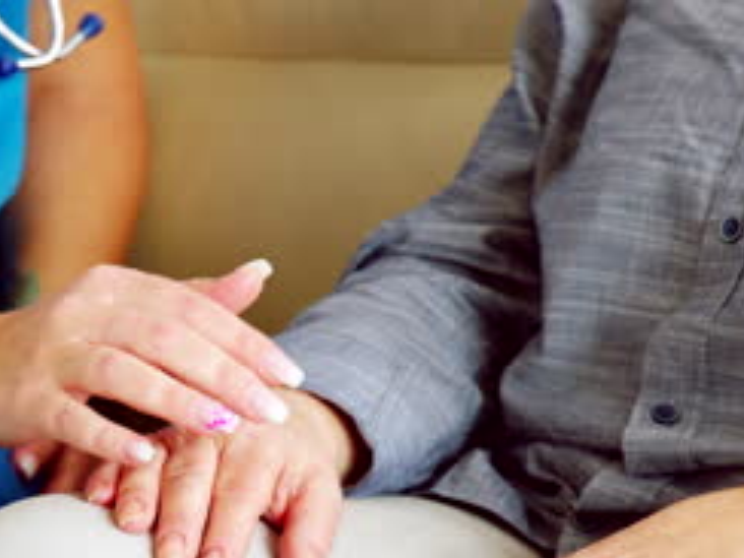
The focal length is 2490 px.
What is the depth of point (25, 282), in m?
1.421
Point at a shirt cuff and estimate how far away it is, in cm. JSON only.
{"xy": [355, 397], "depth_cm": 113.0}
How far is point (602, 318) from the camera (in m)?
1.140
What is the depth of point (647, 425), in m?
1.100
